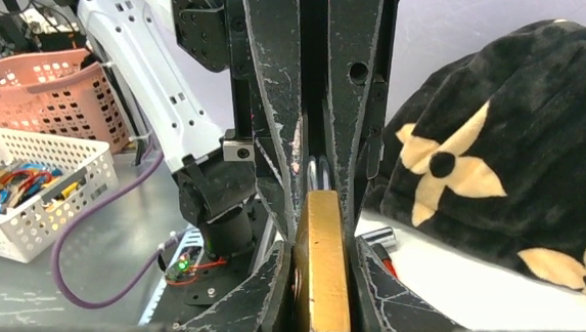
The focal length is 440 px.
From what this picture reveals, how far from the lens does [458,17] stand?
691mm

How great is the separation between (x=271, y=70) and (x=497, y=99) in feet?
1.19

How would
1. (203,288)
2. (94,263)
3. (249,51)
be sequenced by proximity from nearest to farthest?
(249,51) → (203,288) → (94,263)

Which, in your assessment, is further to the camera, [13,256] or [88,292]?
[13,256]

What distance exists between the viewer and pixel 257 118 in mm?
199

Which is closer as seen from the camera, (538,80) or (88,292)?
(538,80)

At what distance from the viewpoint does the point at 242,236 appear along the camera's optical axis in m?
0.55

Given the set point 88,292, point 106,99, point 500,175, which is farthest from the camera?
point 106,99

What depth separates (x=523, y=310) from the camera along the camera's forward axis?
421 mm

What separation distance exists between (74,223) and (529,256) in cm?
63.2

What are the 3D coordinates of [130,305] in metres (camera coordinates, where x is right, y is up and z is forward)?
(-0.193, -0.168, 0.534)

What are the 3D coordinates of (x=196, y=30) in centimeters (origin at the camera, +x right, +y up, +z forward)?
(-6.3, 9.0, 30.9)

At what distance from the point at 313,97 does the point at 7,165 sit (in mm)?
877

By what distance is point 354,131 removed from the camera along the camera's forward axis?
0.16 m

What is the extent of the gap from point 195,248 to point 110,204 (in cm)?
22.5

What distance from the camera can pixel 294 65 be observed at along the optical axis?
0.548 ft

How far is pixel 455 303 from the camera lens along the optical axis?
1.464ft

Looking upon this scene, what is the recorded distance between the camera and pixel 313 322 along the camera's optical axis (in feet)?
0.28

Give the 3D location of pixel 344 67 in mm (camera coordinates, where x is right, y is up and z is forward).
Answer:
(20, 37, 167)

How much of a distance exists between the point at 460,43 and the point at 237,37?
0.62m

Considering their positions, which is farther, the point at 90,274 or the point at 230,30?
the point at 90,274

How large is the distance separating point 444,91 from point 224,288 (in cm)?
33.8

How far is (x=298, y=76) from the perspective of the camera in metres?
0.17
